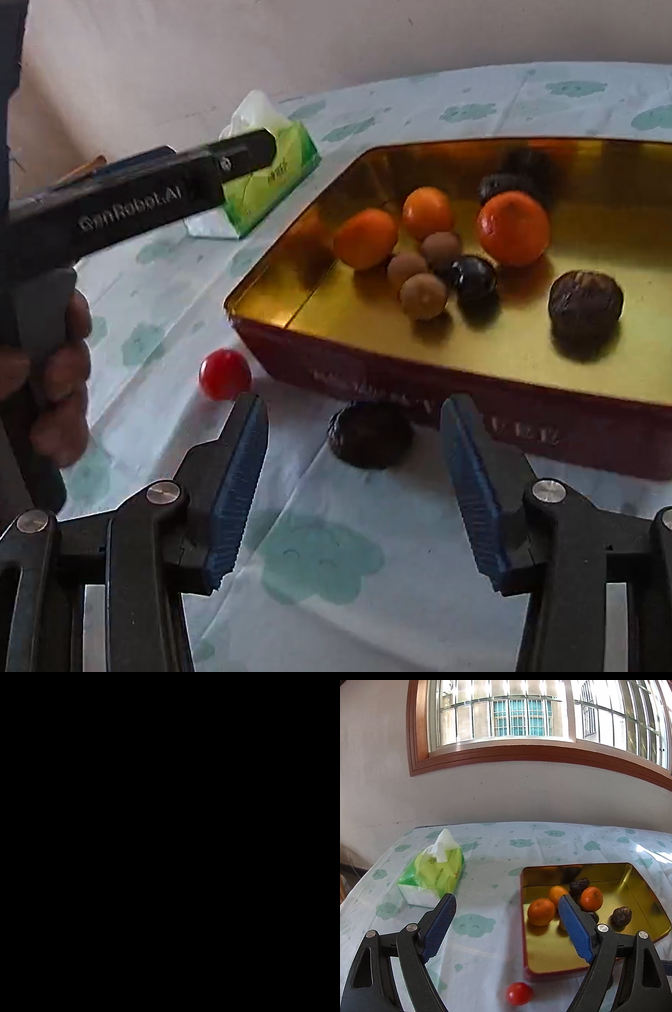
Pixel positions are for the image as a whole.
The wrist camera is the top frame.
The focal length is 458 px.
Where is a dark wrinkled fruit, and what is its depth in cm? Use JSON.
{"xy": [370, 433], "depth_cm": 18.3}
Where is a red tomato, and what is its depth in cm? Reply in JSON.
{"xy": [225, 374], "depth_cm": 24.7}
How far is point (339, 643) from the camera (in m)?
0.135
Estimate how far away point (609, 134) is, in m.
0.323
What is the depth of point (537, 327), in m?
0.218
